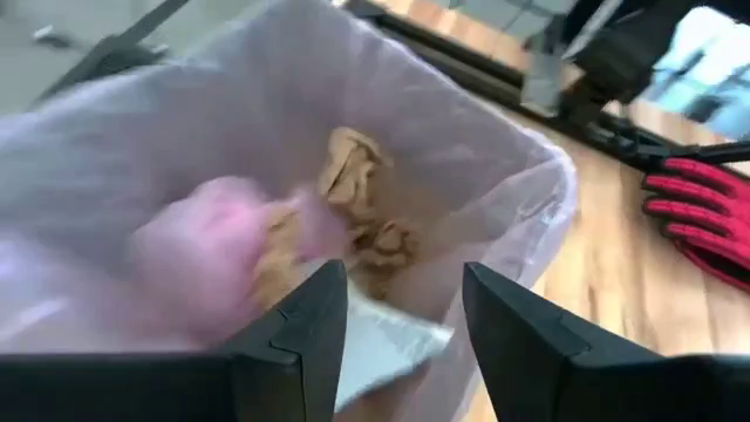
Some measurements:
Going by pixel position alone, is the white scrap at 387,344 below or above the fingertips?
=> Below.
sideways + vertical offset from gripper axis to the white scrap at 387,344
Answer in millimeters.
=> Left by 6 millimeters, then down by 51 millimeters.
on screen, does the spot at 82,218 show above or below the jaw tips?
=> Above.
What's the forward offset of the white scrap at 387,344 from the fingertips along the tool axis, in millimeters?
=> 36 millimeters.
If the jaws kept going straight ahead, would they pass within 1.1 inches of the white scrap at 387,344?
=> No.
